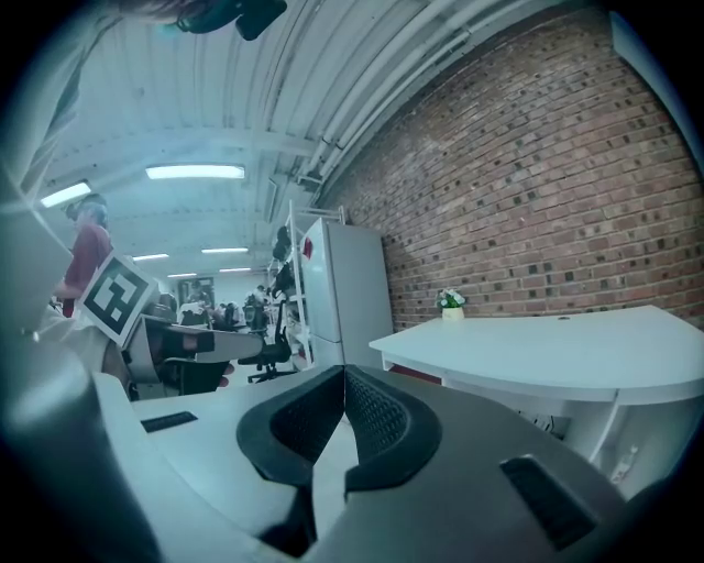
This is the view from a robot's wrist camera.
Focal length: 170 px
### If I drew a straight line from the spot at <248, 261> to the spot at <263, 376>, how long would it be in m? Format: JSON
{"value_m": 3.78}

### For the spot at <424, 213> and the spot at <387, 211>, which is farther from the camera? Format: JSON
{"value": "spot at <387, 211>"}

### Where along the depth axis is the spot at <331, 306>, counting from the camera in m? Format: JSON
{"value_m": 1.05}

### The spot at <372, 146> — depth in m? Format: JSON
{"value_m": 1.40}

